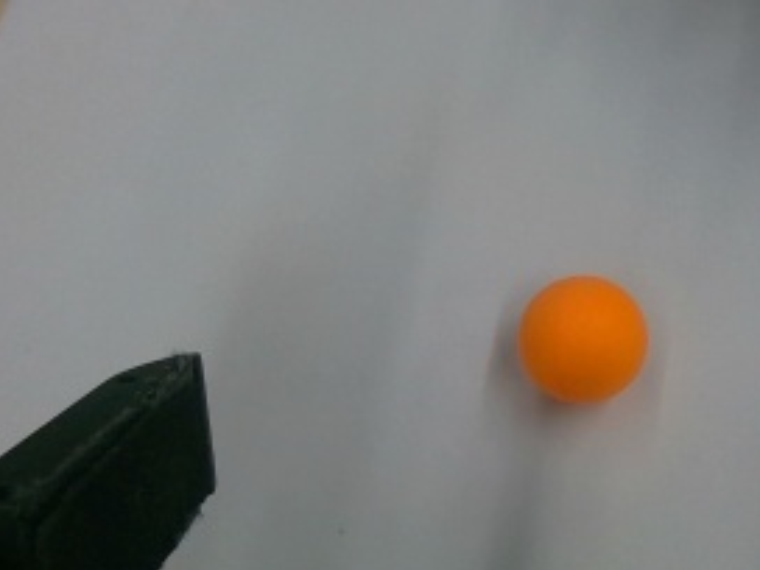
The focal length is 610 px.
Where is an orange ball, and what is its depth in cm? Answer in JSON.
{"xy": [582, 328], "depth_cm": 17.7}
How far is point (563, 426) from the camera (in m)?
0.21
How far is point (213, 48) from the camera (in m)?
0.28
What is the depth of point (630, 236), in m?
0.23
